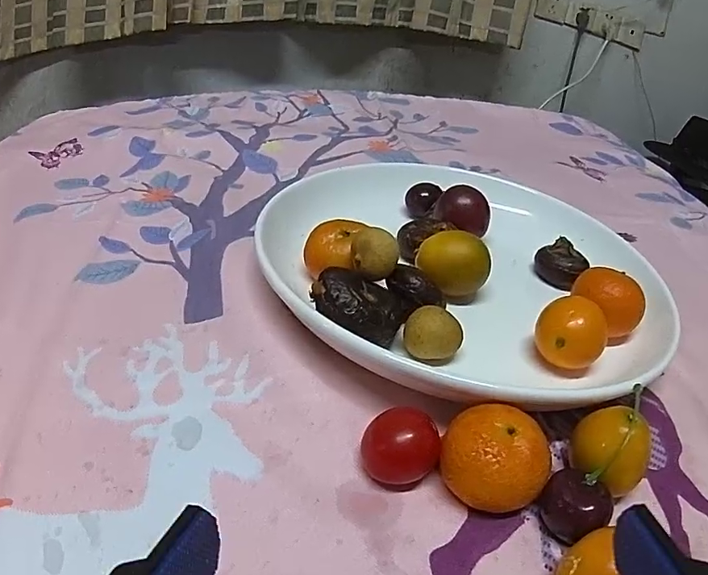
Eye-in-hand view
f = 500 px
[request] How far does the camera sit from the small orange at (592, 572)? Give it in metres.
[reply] 0.126 m.
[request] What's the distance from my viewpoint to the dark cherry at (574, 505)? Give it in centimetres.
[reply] The depth is 15.5 cm.
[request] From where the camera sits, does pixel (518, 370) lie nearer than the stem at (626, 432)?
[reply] No
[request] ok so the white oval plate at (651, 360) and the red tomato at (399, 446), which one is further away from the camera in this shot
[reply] The white oval plate, by depth.
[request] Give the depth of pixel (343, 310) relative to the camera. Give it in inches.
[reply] It's about 8.5 in away.
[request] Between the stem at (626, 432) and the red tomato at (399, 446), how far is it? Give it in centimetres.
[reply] Around 9.0 cm.
